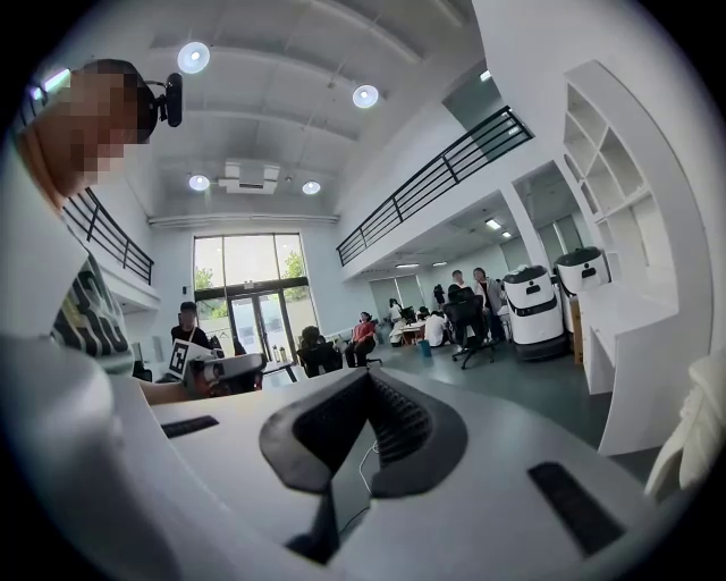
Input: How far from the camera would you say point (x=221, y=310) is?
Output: 4.20 m
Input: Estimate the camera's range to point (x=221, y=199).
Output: 4.19 m
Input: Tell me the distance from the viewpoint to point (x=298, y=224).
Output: 5.96 m
